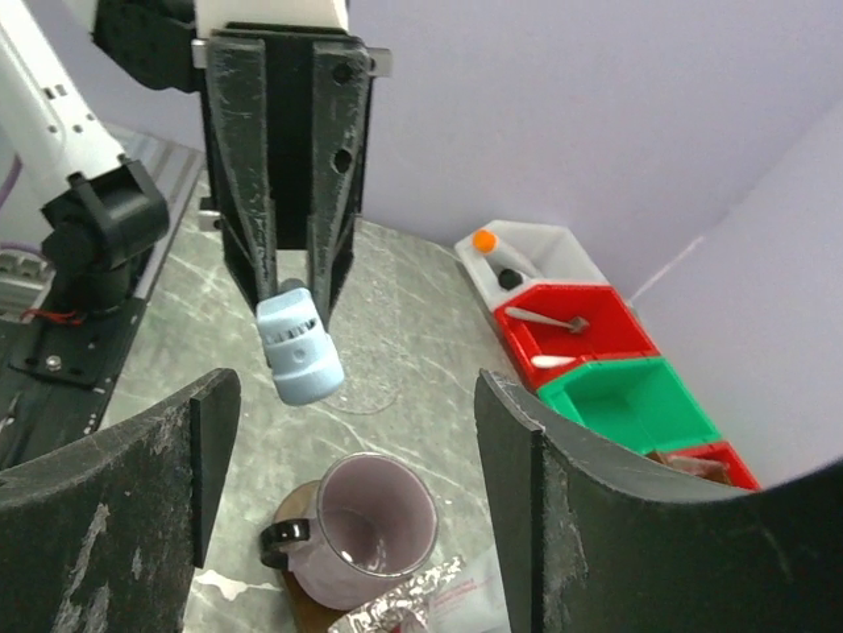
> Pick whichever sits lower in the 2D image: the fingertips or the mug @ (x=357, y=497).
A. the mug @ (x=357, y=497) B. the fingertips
A
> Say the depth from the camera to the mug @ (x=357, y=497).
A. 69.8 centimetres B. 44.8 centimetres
B
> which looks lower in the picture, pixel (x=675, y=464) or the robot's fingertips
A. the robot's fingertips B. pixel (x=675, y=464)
B
